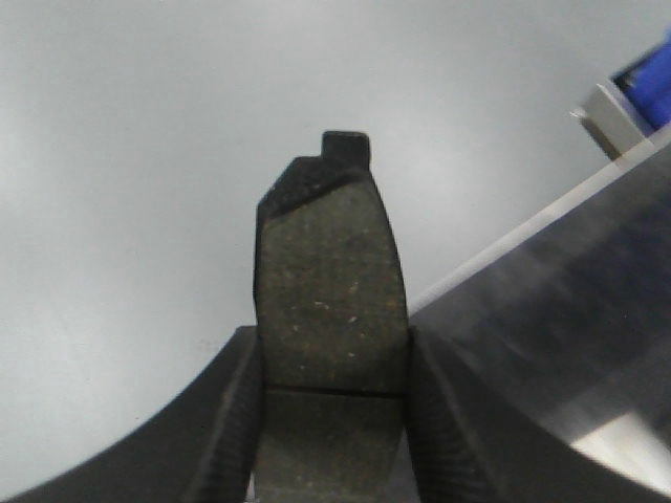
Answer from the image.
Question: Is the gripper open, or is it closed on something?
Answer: Closed on a dark object

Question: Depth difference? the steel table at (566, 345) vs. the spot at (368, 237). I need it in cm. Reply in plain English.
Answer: Depth difference is 22.6cm.

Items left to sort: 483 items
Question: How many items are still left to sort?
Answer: 483 items

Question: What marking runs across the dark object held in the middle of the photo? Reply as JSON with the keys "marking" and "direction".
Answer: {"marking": "thin dark line", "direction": "horizontal"}

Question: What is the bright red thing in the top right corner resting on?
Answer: It's blue, not red

